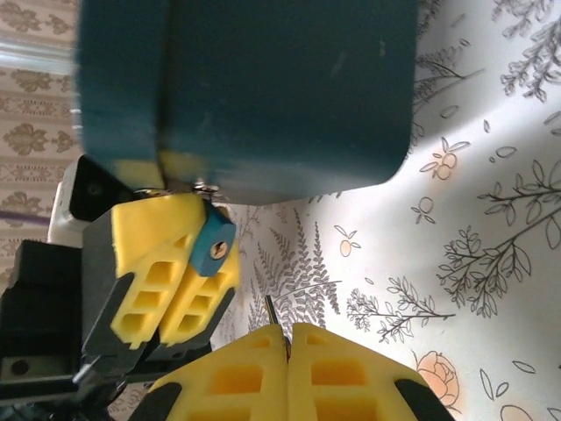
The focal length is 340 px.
What's the straight distance from the flowered desk at (491,228) over to pixel (173,32) in mm? Leave out the unit. -> 92
What's the straight distance from pixel (167,15) over to the starry-night box at (280,88) in mm? Leave out the unit. -> 25
What's the straight distance from the padlock at (215,246) over to pixel (355,63) in mm? Leave out the unit. -> 86
What's the straight distance from pixel (447,227) over to pixel (348,278) in mm? Leave out the unit. -> 61
What's the straight distance from pixel (158,74) over to pixel (323,157) in mm? Leave out the unit. -> 39
